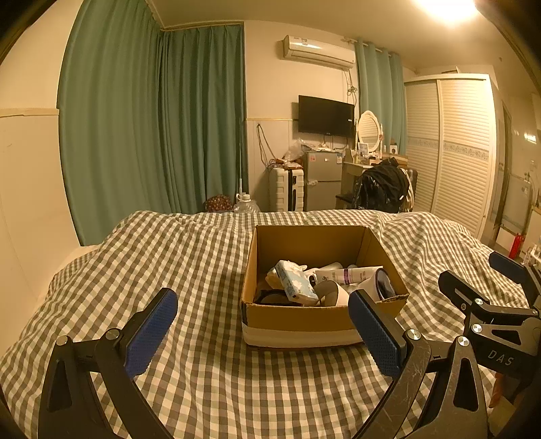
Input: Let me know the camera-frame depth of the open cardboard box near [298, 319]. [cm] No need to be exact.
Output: 21
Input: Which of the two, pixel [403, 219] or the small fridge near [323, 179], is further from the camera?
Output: small fridge near [323, 179]
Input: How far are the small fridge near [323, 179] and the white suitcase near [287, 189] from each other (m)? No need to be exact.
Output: 0.38
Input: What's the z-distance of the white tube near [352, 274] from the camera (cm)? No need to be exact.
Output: 29
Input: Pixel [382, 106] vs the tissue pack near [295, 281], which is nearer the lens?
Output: tissue pack near [295, 281]
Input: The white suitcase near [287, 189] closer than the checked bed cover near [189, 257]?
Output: No.
